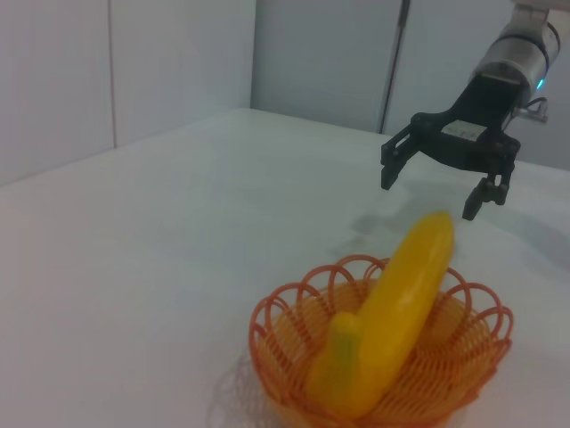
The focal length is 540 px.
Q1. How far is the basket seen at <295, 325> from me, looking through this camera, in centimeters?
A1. around 37.5 centimeters

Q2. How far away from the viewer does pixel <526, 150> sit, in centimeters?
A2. around 94.6 centimeters

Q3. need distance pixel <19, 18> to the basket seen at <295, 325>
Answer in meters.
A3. around 0.434 meters

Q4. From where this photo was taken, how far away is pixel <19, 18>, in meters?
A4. around 0.560 meters

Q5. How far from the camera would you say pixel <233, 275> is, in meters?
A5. around 0.475 meters

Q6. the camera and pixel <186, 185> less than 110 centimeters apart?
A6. yes

